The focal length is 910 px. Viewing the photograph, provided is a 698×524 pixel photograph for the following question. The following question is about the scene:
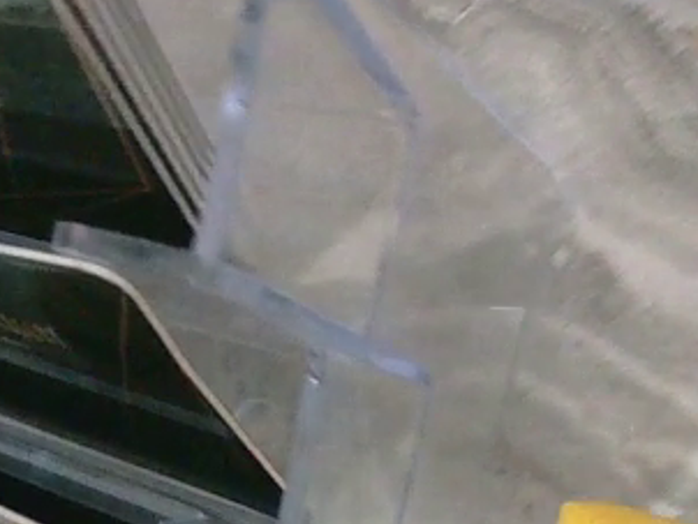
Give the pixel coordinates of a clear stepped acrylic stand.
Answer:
(320, 421)

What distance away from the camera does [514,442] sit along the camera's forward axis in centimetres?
14.2

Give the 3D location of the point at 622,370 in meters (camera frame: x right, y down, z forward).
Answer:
(0.041, 0.016, 0.137)

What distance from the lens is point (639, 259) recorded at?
0.137 m

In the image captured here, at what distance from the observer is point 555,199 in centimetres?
14.2

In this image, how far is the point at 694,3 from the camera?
13.6cm

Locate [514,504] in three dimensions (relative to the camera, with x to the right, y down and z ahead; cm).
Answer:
(2.5, 3.7, 14.1)

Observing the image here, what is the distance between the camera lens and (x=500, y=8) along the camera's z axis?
14.8cm

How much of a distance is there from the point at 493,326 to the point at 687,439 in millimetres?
32

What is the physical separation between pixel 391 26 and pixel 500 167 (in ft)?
0.105

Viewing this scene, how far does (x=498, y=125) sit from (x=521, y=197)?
0.49 inches

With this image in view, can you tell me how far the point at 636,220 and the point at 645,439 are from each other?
0.032 metres

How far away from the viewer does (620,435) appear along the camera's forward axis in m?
0.136

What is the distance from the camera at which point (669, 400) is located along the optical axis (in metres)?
0.134

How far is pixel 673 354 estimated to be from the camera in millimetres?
134
